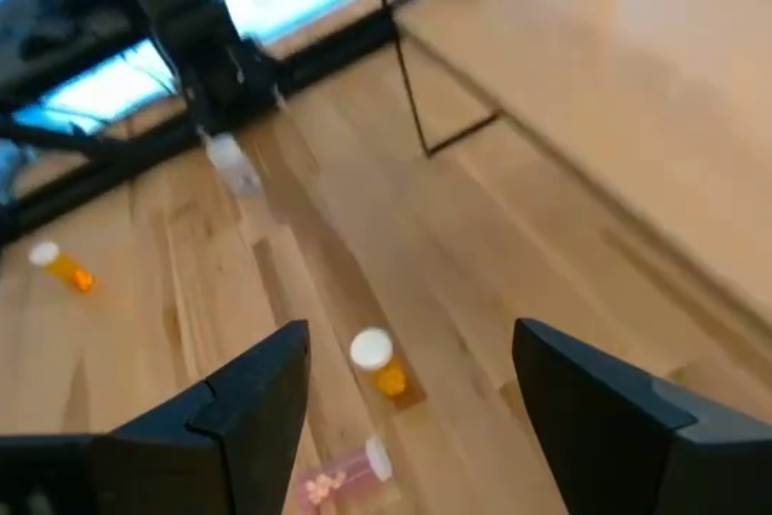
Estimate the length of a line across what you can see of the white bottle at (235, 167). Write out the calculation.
Physical size ≈ 7.5 cm
Edges: (212, 136), (254, 194)
Size in pixels = √((254 - 212)² + (194 - 136)²) = 72 px
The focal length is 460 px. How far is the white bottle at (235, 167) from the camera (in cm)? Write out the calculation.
Distance = focal length · physical size / size in pixels = 460 · 7.5 / 72 = 47.9 cm
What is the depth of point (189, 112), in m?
0.596
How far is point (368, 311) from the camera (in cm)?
38.2
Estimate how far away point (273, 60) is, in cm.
61.8
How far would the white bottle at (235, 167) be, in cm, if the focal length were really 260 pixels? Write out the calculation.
Distance = focal length · physical size / size in pixels = 260 · 7.5 / 72 = 27.1 cm
